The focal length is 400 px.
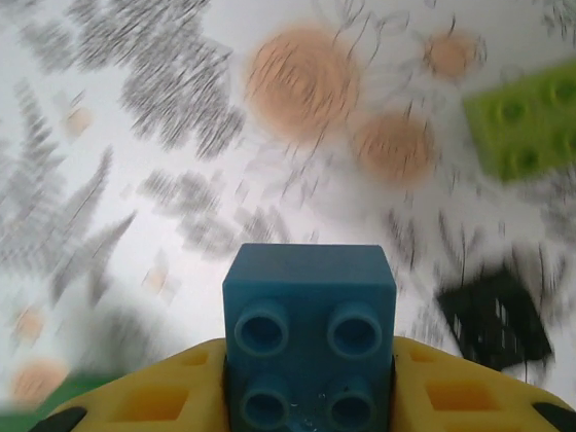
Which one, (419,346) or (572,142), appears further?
(572,142)

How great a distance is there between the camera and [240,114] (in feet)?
0.506

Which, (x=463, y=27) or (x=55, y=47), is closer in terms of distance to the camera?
(x=463, y=27)

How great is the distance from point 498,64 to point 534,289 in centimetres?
8.9

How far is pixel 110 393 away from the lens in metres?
0.069

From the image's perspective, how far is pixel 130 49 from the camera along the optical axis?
153mm

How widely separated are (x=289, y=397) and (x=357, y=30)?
122 mm

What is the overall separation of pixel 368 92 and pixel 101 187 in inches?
4.56

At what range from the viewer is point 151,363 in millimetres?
191

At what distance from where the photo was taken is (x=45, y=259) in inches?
7.23

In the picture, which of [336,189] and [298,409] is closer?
[298,409]

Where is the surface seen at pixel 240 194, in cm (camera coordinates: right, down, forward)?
(-1.9, -0.9, 16.3)

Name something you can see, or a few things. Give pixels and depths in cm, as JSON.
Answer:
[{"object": "held blue brick", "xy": [310, 335], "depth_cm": 7.4}, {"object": "light green brick", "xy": [531, 119], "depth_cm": 12.3}, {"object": "black brick", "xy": [495, 320], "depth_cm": 14.1}]

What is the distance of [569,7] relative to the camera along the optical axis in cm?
12.9

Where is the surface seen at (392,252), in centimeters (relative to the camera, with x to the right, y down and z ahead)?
(4.2, 1.5, 16.1)

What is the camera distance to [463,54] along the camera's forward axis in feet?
0.452

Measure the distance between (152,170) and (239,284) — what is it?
0.107 metres

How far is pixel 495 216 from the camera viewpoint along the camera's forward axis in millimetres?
151
